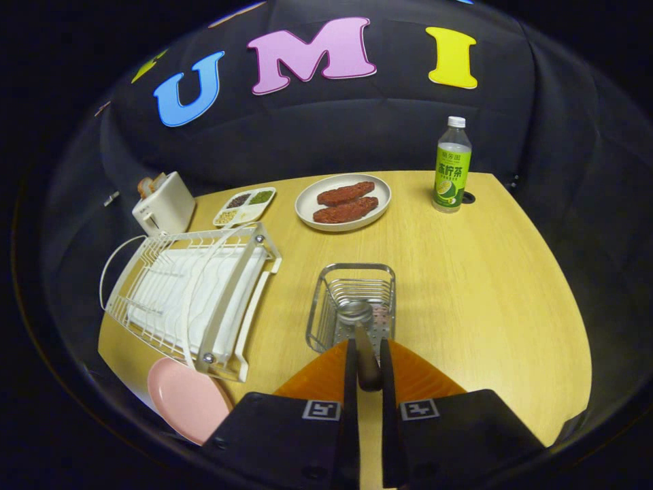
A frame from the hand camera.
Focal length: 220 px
Camera-to-spot at (383, 176) range?
[a] 53.4 cm
[b] 116.0 cm
[c] 24.6 cm
[a] 53.4 cm
Give the range difference of the spot at (216, 326) relative to the spot at (484, 392).
[a] 3.1 cm
[b] 5.4 cm
[c] 16.8 cm
[d] 9.5 cm
[c] 16.8 cm
How far away does the spot at (359, 222) sit from the point where this was shot?
[a] 79.2 cm
[b] 17.9 cm
[c] 37.7 cm
[c] 37.7 cm
depth from camera for the spot at (411, 265)
[a] 14.7 cm
[b] 31.4 cm
[b] 31.4 cm
Of the spot at (434, 388) and the spot at (341, 230), which sits deeper in the scene?
[a] the spot at (434, 388)
[b] the spot at (341, 230)
[b] the spot at (341, 230)
